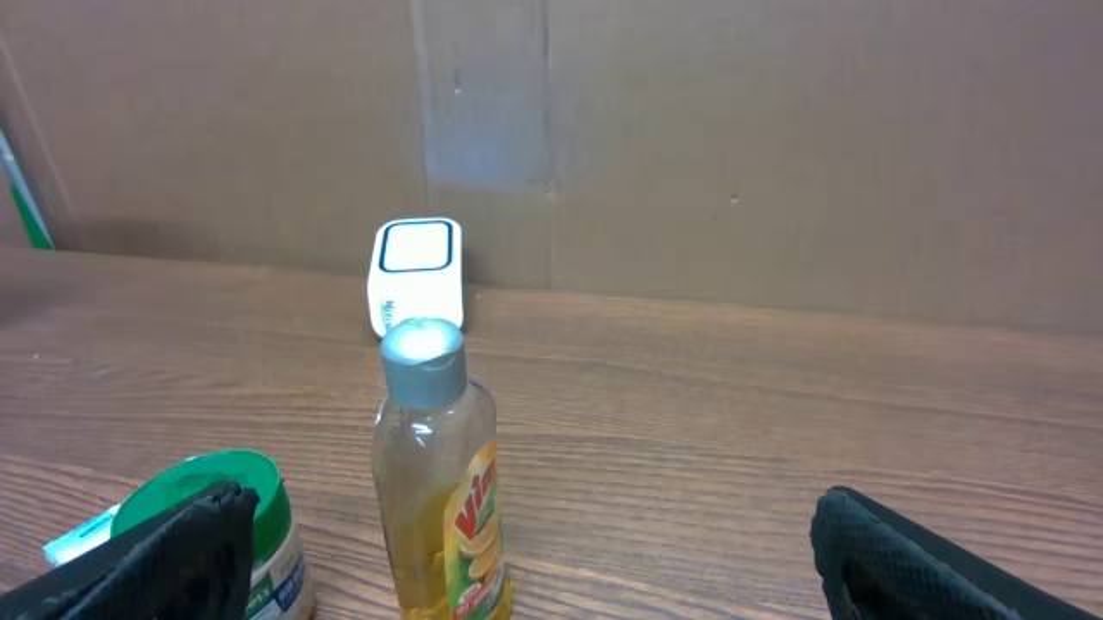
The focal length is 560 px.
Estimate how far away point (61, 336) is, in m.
0.578
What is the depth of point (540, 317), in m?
0.595
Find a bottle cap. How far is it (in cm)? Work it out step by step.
Pixel: (423, 353)
Edges: (420, 318), (427, 409)
Size in pixels = sqrt((427 - 420)^2 + (409 - 318)^2) = 91 px
Physical size: about 3.4 cm
Depth = focal length * physical size / size in pixels = 560 * 3.4 / 91 = 20.9 cm
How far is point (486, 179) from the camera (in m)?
0.628
